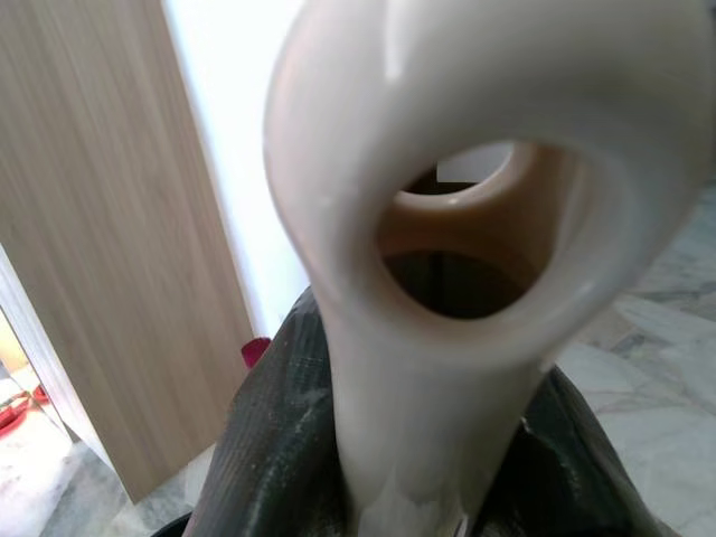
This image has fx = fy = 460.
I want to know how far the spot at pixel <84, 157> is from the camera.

I'd estimate 87.2 centimeters.

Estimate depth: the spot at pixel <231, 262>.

115.2 centimeters or so.

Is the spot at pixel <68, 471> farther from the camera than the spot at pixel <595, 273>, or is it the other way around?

The spot at pixel <68, 471> is the farther one.

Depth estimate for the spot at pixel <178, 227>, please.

About 102.8 centimeters from the camera.

